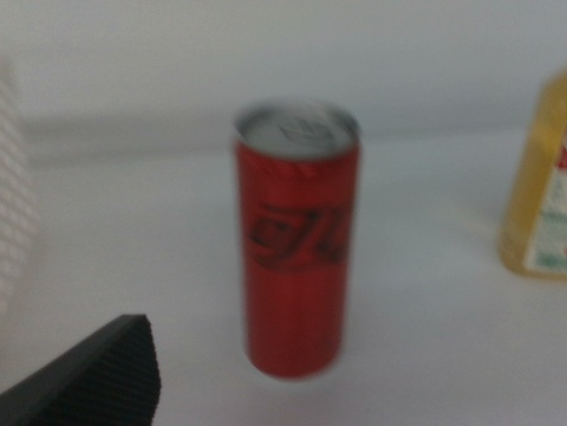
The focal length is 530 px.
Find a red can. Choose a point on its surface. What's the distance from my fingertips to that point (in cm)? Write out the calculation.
Where the fingertips would meet: pixel (360, 352), depth ≈ 11.9 cm
Red can: pixel (297, 147), depth ≈ 21.3 cm
Ahead = object depth − fingertip depth = 21.3 − 11.9 = 9.4 cm
Right of the fingertips ≈ -2.2 cm
Down from the fingertips ≈ -5.7 cm
Straight-line distance = √(ahead² + right² + down²) = √(9.4² + (-2.2)² + (-5.7)²) = 11.2 cm
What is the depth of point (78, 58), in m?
0.481
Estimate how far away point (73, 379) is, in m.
0.089
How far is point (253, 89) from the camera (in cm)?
54.3
